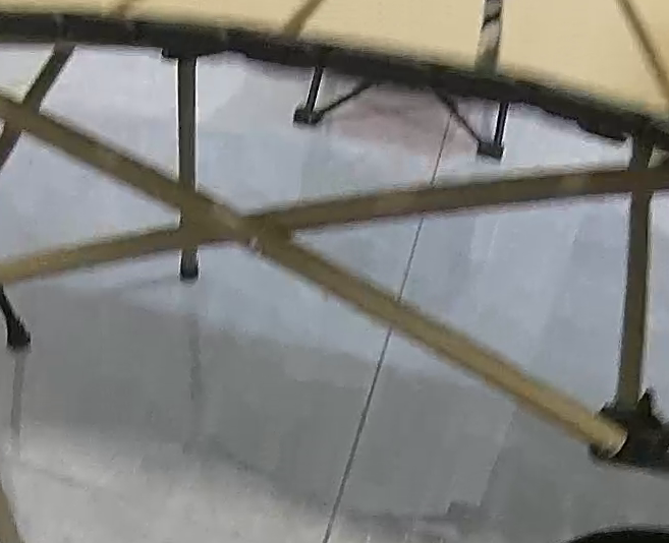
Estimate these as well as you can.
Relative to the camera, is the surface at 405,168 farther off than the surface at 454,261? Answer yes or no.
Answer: Yes
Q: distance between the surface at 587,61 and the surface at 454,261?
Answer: Close to 77.2 cm.
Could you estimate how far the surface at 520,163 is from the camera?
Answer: Somewhere near 124.6 cm.
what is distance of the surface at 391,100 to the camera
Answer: I'd estimate 138.4 cm.
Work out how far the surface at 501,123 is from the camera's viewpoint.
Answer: I'd say 126.7 cm.
